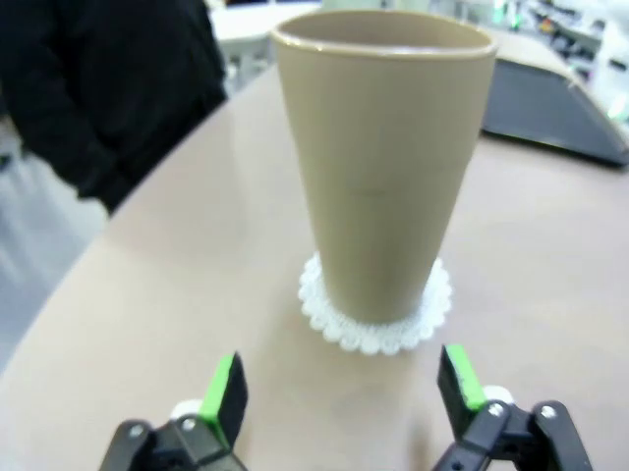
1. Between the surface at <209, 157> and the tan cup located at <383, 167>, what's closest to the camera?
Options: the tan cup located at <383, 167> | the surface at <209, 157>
the tan cup located at <383, 167>
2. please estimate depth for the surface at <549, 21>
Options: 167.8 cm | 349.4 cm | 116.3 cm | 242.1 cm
167.8 cm
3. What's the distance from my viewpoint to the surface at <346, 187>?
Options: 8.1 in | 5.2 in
5.2 in
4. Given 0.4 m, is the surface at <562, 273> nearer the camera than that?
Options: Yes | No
Yes
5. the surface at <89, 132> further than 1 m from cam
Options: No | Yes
No
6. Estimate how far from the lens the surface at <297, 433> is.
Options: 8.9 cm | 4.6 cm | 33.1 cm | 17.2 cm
17.2 cm
